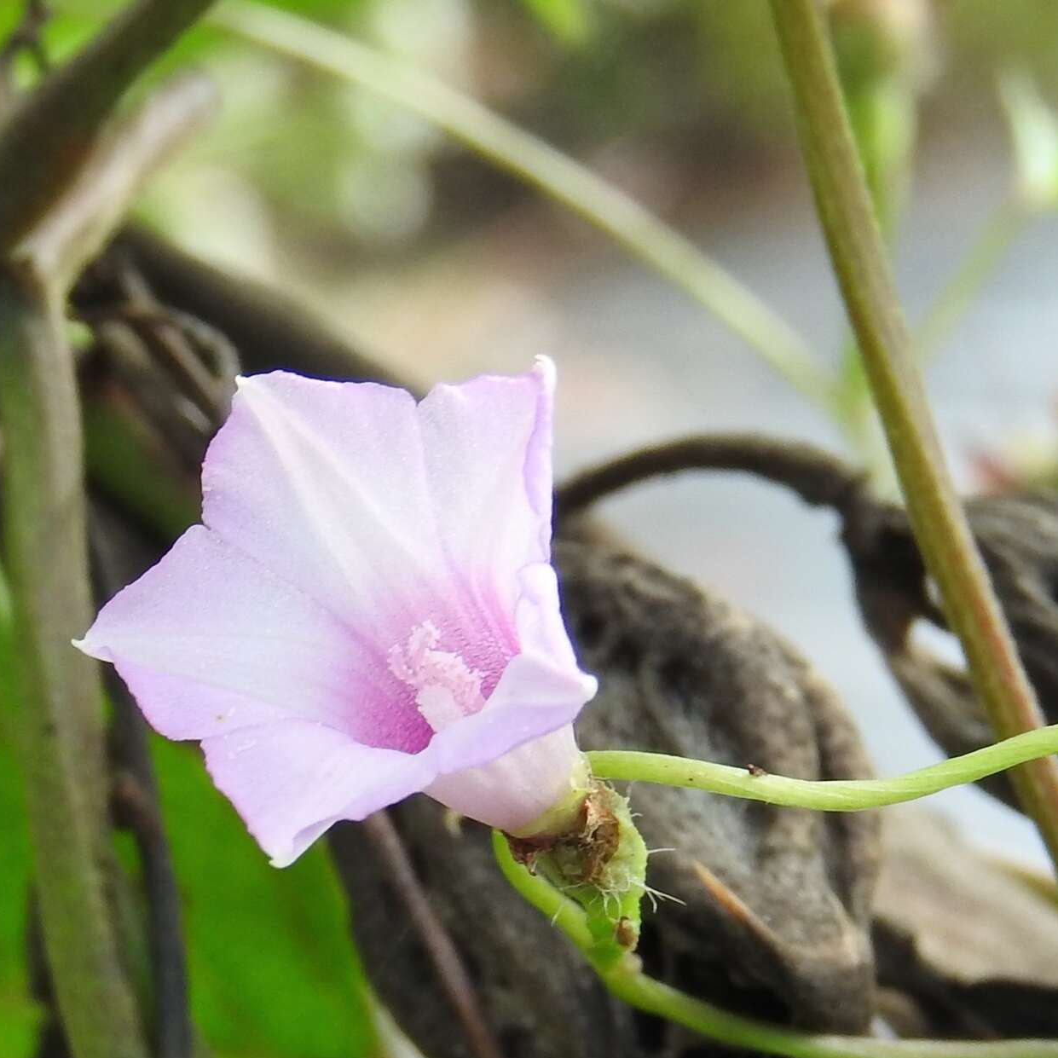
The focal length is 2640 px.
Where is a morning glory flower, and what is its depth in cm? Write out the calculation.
Pixel: (367, 609)
Edges: (275, 860), (447, 388)
Size in the image = √((447 − 275)² + (860 − 388)²) = 502 px
Actual size ≈ 1.9 cm
Depth = focal length × actual size ÷ size in the image = 2640 × 1.9 ÷ 502 = 10.0 cm
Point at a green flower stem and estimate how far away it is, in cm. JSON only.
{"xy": [803, 1042], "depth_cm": 11.1}
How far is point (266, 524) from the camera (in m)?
0.101
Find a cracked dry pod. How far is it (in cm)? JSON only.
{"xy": [563, 1008], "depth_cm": 11.6}
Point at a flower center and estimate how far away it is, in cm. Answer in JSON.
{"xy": [436, 677], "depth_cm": 10.2}
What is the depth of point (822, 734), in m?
0.118
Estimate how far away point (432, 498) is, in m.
0.100
